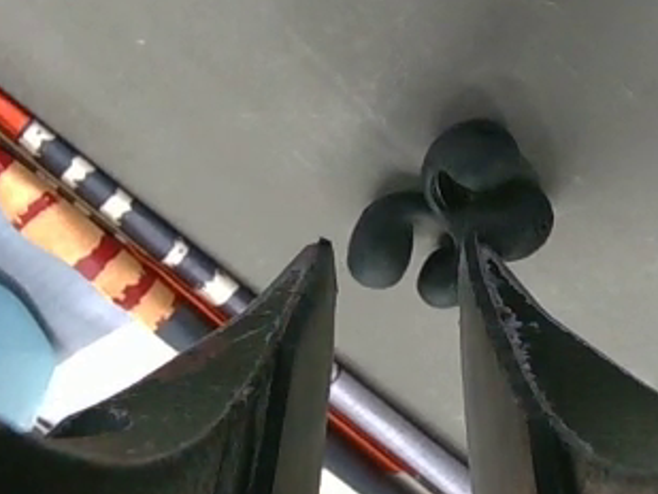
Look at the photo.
Question: Give me the range from the camera to pixel (465,265). (in cm) Format: JSON
Answer: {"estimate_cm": 13.2}

Question: Which one's further back, pixel (331,273) or pixel (175,175)? Format: JSON
Answer: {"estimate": "pixel (175,175)"}

Question: Find the distance between pixel (211,348) and the camera. (in cm) Format: JSON
Answer: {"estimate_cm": 10.0}

Question: Quick one: depth of pixel (490,169) in cm? Format: JSON
Answer: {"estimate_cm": 14.0}

Question: ok so pixel (426,94) and pixel (388,380), which one is further away from the camera in this shot
Format: JSON
Answer: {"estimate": "pixel (388,380)"}

